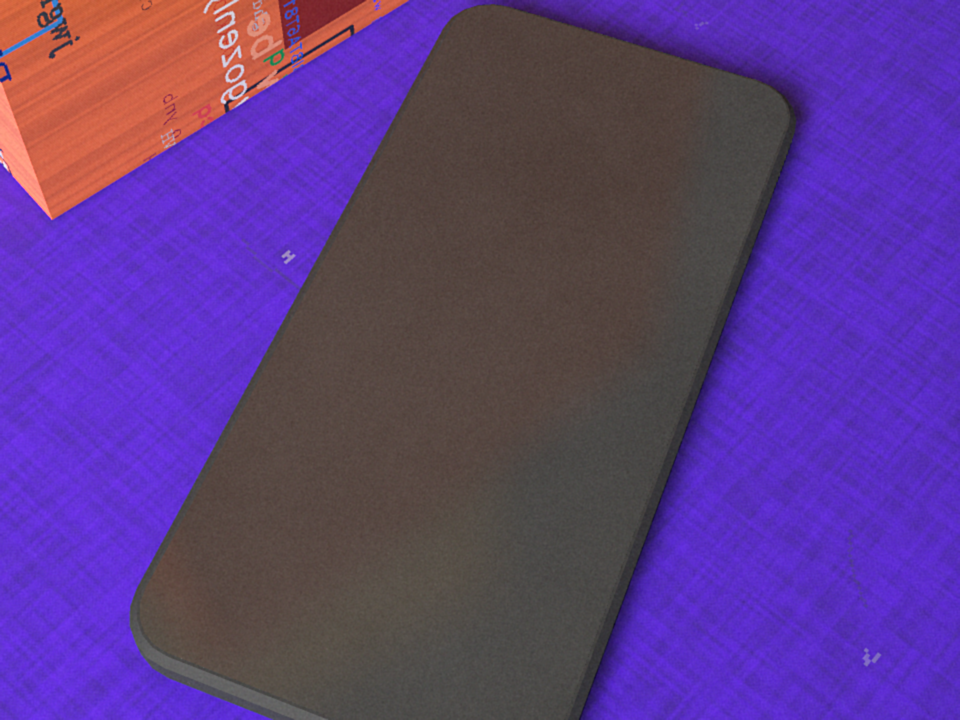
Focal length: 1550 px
Input: How far from the camera would you say the spot at x=929, y=255 is? Measure in m. Digits only.
Output: 0.303
Input: Can you tell how far the spot at x=291, y=363 is from the camera? Measure in m. Digits only.
Output: 0.279
Input: Which lies at a shorter distance from the camera: the spot at x=769, y=653 or the spot at x=684, y=121?
Output: spot at x=769, y=653
